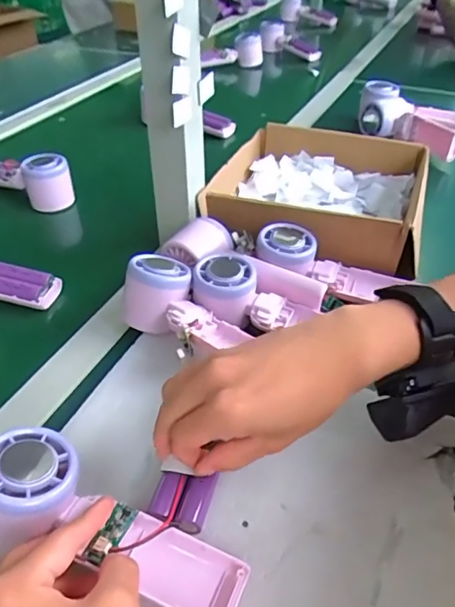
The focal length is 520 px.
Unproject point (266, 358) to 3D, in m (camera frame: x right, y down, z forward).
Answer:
(0.023, 0.032, 0.298)

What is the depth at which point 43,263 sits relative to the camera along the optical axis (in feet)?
2.365

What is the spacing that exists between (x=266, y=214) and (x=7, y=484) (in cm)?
34.3

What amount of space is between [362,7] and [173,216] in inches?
57.67

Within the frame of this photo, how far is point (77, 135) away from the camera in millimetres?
865

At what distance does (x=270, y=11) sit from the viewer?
142.9 cm

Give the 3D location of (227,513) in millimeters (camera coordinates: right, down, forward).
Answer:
(0, 136, 326)

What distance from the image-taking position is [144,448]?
36.0 centimetres

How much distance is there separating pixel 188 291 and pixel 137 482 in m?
0.168

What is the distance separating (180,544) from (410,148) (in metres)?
0.528

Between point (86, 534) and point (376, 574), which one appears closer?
point (86, 534)

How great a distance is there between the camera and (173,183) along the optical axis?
1.687 feet

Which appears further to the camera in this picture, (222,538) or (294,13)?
(294,13)

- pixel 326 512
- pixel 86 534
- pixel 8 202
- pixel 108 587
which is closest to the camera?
pixel 108 587

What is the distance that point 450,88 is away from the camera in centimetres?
96.3

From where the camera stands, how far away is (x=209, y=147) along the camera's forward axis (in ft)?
2.752

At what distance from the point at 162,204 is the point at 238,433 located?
316 mm

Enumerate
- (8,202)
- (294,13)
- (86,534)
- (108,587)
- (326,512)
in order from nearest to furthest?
(108,587) < (86,534) < (326,512) < (8,202) < (294,13)

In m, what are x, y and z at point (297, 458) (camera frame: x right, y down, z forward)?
(0.049, 0.109, 0.356)

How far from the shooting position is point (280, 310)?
0.470 metres

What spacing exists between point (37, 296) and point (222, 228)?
189 millimetres

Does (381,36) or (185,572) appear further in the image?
(381,36)

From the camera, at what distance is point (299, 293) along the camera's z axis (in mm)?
467
